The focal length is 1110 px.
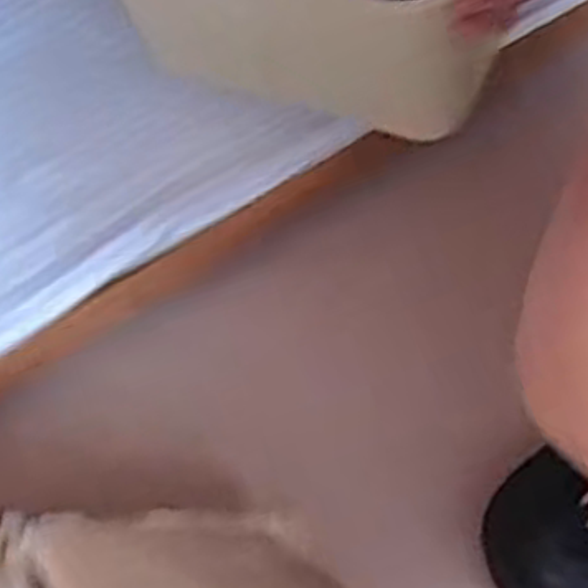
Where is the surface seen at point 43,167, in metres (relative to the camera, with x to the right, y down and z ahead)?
(-0.170, -0.086, 0.755)

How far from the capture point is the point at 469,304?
76.2cm

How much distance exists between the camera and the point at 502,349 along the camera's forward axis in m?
0.758

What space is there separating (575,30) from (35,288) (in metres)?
0.423

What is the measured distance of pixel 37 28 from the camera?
0.817 meters

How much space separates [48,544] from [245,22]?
0.392 m

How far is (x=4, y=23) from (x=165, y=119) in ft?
0.531

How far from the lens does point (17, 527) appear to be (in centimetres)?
42.1

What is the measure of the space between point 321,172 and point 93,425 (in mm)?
222

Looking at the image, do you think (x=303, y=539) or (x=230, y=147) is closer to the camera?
(x=303, y=539)

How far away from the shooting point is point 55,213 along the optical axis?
731mm

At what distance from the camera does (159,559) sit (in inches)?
18.31

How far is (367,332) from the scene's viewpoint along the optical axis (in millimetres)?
759

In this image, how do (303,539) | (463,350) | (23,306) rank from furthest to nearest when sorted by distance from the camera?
(463,350)
(23,306)
(303,539)

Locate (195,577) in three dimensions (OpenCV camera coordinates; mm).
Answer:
(-41, 119, 471)

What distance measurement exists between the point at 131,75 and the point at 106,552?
1.417ft

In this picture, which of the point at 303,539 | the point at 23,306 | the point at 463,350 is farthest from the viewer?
the point at 463,350

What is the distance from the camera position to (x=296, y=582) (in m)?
0.531

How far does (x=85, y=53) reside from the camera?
0.799m

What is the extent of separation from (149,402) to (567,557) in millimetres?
288

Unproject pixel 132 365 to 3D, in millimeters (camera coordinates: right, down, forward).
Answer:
(-104, 47, 725)

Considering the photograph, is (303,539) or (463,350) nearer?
(303,539)
